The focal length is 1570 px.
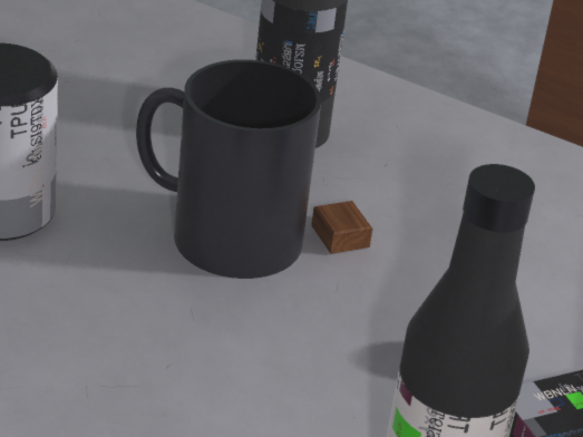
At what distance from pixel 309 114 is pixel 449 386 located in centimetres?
30.6

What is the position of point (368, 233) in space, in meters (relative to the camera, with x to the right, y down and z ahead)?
(0.051, 0.010, 1.041)

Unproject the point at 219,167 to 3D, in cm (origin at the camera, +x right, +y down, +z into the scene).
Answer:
(-4.5, -3.1, 96.3)

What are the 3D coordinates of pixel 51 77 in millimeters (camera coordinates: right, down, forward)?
(-150, -88, 978)

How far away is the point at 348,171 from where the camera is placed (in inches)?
44.26

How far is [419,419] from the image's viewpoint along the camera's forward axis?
76.1 cm

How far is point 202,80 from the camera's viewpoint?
100.0cm

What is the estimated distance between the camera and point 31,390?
0.903m

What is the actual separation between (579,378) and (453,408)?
0.640ft

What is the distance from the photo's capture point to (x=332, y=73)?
111.4 cm

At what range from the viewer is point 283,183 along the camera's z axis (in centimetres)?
97.4

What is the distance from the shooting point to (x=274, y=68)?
101.1cm

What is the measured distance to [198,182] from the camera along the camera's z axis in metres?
0.979

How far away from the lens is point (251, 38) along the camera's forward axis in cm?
126.9

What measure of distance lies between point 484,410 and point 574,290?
30.4 centimetres
